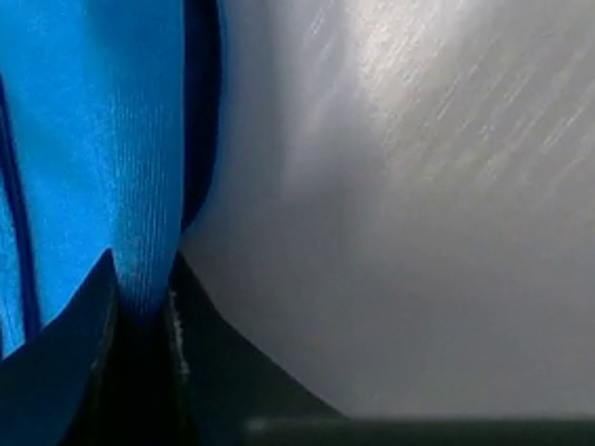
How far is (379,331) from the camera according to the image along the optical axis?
5.12 inches

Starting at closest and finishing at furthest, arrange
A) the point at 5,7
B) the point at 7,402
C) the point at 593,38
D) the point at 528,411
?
the point at 7,402 → the point at 593,38 → the point at 528,411 → the point at 5,7

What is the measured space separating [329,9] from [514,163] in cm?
3.3

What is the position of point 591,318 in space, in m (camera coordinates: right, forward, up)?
(0.036, 0.111, -0.012)

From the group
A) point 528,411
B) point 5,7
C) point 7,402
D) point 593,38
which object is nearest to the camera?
point 7,402

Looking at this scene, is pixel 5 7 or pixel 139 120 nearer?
pixel 139 120

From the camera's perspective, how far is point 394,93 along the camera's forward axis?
116 millimetres

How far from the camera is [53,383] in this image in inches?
3.30

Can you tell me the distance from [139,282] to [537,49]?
6.2cm

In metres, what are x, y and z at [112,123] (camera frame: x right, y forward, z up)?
(-0.029, 0.125, 0.015)

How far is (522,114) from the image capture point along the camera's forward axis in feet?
0.352

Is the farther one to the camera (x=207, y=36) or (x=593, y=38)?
(x=207, y=36)

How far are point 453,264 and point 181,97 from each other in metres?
0.045

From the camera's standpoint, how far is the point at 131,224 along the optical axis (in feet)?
0.401

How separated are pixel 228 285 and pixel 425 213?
42 millimetres

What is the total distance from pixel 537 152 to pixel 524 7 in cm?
1.8

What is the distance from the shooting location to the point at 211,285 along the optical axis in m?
0.148

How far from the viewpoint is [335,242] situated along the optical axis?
0.130m

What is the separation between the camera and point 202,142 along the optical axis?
0.443ft

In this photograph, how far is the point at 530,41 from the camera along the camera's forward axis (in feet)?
0.340

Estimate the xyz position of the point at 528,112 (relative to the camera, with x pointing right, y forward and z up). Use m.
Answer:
(0.028, 0.107, 0.014)

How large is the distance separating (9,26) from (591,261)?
106mm

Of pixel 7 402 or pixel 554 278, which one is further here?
pixel 554 278
